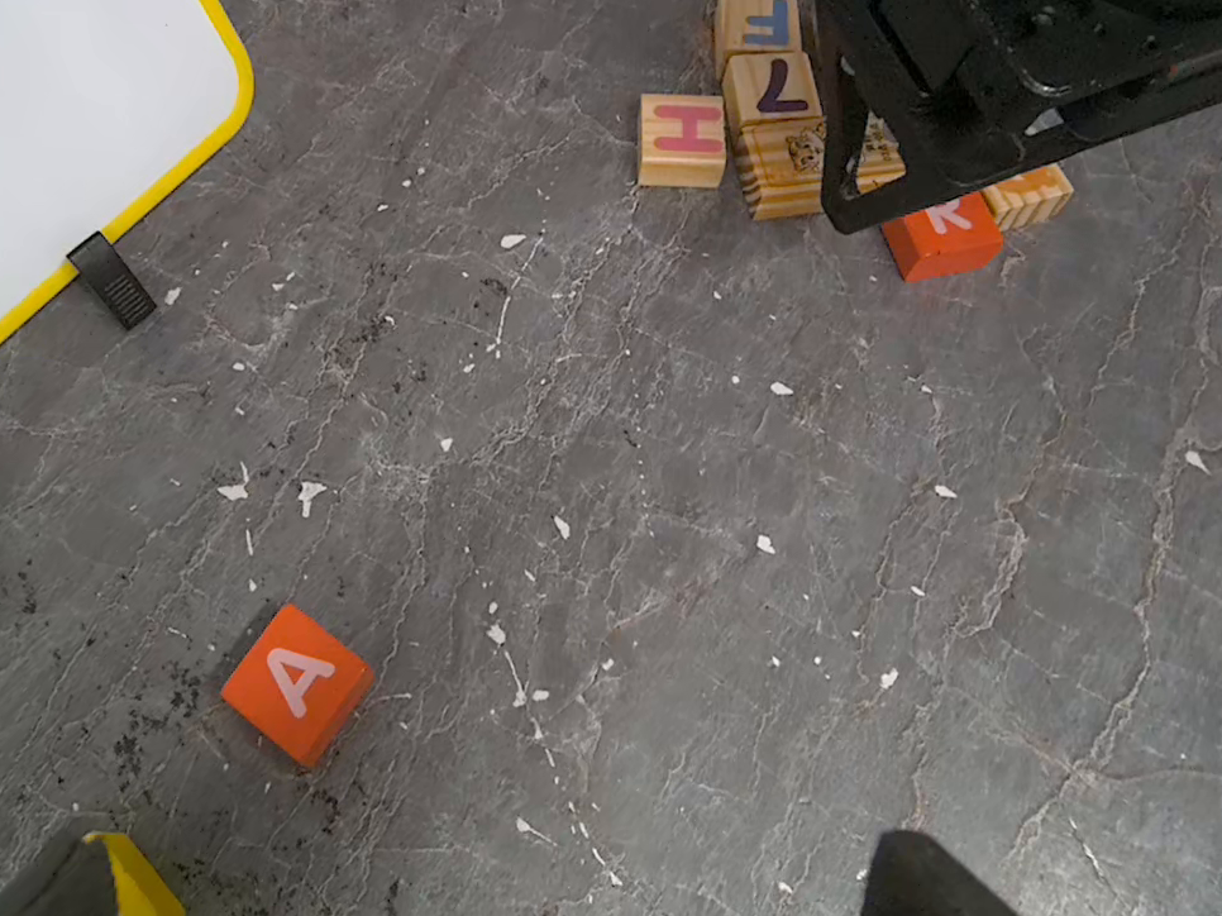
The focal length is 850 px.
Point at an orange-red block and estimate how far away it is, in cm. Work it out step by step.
Position in the image: (940, 242)
Edges: (895, 258), (994, 224)
Span in the image = √((994 − 895)² + (258 − 224)²) = 105 px
True span ≈ 3.4 cm
Distance from the camera = focal length × true span / span in the image = 850 × 3.4 / 105 = 27.5 cm
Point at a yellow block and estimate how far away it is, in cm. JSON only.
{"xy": [148, 906], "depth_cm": 21.0}
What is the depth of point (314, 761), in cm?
23.2
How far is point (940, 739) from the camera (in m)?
0.235
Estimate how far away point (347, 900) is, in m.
0.225
